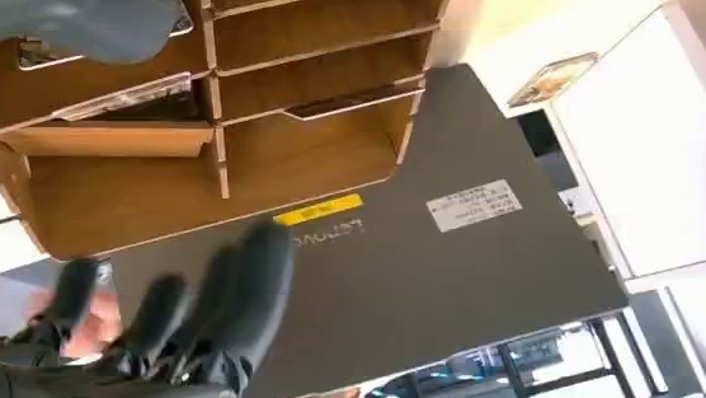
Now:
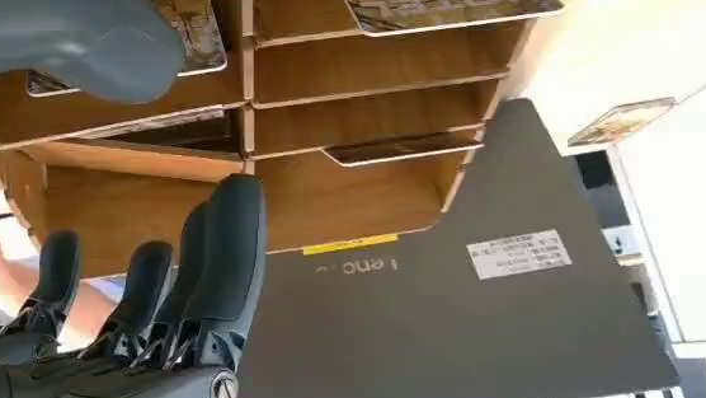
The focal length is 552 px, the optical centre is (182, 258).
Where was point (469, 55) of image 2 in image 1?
[402, 12]
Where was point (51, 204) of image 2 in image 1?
[36, 192]
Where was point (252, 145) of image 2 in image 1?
[219, 112]
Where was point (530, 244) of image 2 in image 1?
[483, 195]
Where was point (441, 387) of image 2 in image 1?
[417, 334]
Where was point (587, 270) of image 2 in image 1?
[536, 212]
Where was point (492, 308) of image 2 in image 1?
[455, 257]
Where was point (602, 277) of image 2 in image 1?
[551, 218]
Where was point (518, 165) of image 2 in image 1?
[464, 125]
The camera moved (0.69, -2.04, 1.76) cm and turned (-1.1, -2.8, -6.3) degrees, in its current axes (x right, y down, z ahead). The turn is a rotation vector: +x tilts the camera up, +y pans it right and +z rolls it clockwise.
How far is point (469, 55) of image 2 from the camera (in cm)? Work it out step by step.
Same point in image 1: (402, 12)
Lens distortion: small
Corrected for the turn = (402, 12) rotated by (1.1, 2.8, 6.3) degrees = (463, 22)
Parallax in y = 22 - 55 = -33 px
Pixels from centre = 22 - 258 = -236 px
Depth = (focal length * move down - pixels from centre * move ahead) / parallax = (552 * (-2.04) - (-236) * 1.76) / (-33) = (-1126.08 - (-415.36)) / (-33) = -710.72 / (-33) = 21.5 cm
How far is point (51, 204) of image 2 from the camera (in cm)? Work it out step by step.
Same point in image 1: (36, 192)
Lens distortion: small
Corrected for the turn = (36, 192) rotated by (1.1, 2.8, 6.3) degrees = (73, 168)
Parallax in y = 168 - 204 = -36 px
Pixels from centre = 168 - 258 = -90 px
Depth = (focal length * move down - pixels from centre * move ahead) / parallax = (552 * (-2.04) - (-90) * 1.76) / (-36) = (-1126.08 - (-158.4)) / (-36) = -967.68 / (-36) = 26.9 cm
